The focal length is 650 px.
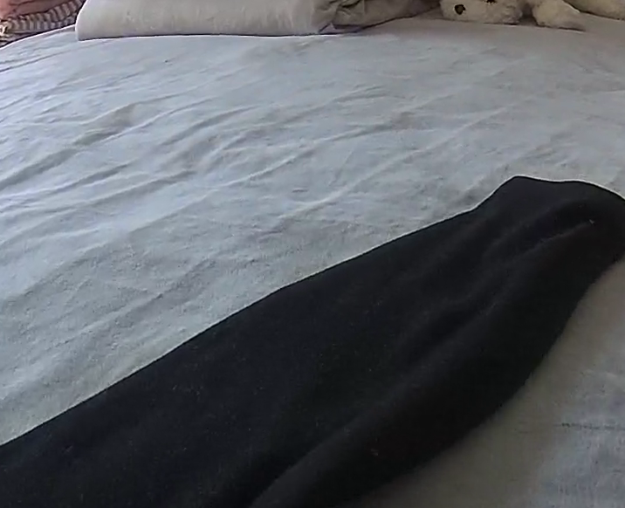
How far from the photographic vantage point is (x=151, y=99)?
0.606 meters

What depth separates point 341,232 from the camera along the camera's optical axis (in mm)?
310

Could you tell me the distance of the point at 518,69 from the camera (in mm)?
629

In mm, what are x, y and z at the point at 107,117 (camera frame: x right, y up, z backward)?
(-181, 129, -565)

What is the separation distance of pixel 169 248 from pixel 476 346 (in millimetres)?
165

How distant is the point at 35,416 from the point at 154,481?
0.252 ft

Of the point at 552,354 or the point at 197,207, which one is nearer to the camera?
the point at 552,354

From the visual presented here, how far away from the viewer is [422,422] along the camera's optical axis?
16.3cm

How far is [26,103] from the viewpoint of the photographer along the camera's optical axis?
690 millimetres

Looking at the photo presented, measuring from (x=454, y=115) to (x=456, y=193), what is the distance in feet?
0.521

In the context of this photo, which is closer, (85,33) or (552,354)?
(552,354)

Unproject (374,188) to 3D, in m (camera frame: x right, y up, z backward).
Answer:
(0.035, 0.036, -0.358)

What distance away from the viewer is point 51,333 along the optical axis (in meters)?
0.247

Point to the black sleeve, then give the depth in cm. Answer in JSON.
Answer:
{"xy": [285, 402], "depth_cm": 17.0}

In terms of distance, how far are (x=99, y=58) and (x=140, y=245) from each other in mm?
702

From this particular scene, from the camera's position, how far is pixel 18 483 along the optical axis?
14.7 centimetres

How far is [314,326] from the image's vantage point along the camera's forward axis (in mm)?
219
